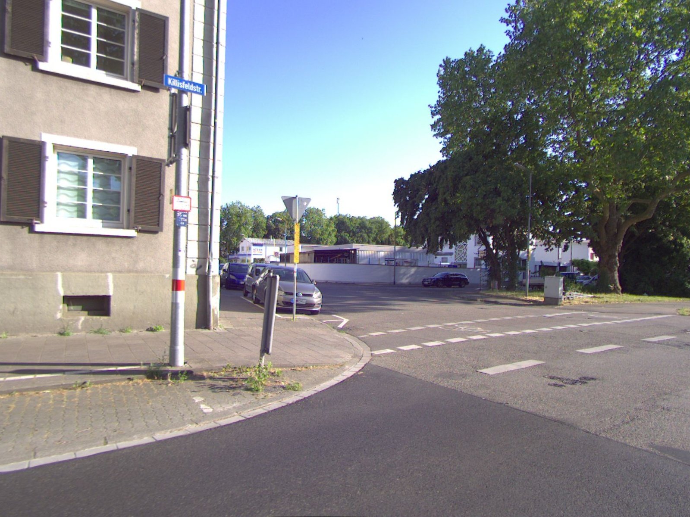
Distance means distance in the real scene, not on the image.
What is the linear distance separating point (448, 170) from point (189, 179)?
1923cm

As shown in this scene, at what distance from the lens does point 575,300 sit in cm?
2146

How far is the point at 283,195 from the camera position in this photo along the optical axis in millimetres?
11344

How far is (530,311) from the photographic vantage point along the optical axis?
48.4ft

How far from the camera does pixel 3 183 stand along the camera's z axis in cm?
705

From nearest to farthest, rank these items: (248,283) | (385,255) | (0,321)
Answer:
1. (0,321)
2. (248,283)
3. (385,255)

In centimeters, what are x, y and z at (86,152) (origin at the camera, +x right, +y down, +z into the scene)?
(-502, -197, 796)

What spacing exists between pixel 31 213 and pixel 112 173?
5.37ft

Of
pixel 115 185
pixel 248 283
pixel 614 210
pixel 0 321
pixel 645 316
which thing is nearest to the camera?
pixel 0 321

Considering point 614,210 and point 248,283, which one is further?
point 614,210

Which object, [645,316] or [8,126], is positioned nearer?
[8,126]

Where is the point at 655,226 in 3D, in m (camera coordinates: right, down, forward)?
(21.31, -2.09, 30.57)

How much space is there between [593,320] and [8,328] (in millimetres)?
14028

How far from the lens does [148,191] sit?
8.43 m

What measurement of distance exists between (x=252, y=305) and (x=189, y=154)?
6.12 meters

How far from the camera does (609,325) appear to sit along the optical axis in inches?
464

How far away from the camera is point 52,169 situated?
7731 mm

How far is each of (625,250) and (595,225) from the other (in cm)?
785

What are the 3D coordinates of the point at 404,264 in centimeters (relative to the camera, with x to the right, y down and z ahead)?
(558, 56, 4079)

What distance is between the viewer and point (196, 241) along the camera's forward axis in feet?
29.5

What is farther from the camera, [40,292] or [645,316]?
[645,316]

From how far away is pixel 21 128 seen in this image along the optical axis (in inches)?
286

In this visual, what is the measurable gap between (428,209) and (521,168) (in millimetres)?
5911
